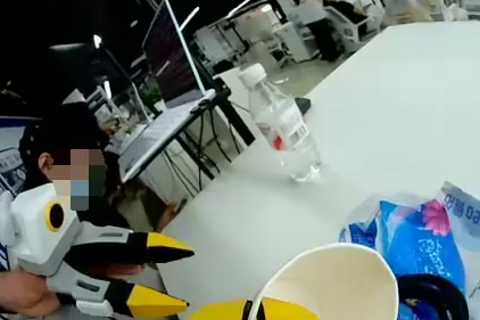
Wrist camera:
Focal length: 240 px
For a person facing the camera, which one is on their left, the monitor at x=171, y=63 or the bottle at x=274, y=109? The bottle.
The gripper is over the bottle at x=274, y=109 and must go to the monitor. Which way across the image should it move, left or right? Left.
